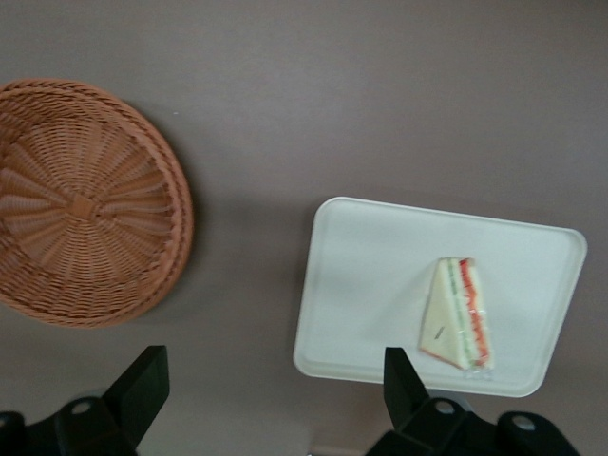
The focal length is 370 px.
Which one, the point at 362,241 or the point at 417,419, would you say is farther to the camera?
the point at 362,241

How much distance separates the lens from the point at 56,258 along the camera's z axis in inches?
18.92

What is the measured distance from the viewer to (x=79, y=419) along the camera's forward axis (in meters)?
0.098

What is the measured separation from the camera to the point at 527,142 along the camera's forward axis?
0.474m

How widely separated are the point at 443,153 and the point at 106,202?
1.423ft

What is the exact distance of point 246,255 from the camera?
1.639 feet

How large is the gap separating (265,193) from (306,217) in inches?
2.44

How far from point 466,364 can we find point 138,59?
534 mm

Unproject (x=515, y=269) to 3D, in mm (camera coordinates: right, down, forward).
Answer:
(293, 51, 515)

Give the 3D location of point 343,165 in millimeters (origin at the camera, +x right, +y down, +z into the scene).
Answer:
(47, -86, 474)

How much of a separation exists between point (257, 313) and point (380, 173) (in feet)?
0.840

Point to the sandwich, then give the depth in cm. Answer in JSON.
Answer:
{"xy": [458, 314], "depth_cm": 46.2}

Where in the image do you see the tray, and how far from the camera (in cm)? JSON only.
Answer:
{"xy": [361, 285], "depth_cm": 51.3}

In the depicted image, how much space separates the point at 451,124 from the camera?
18.34 inches

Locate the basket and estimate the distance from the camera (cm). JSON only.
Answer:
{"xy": [81, 204], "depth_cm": 46.5}

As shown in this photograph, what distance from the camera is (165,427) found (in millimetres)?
561

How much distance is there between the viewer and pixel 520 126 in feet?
1.537

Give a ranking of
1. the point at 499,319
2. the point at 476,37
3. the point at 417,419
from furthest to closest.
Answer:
1. the point at 499,319
2. the point at 476,37
3. the point at 417,419

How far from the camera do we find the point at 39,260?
1.572ft

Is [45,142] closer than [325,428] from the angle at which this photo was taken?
Yes
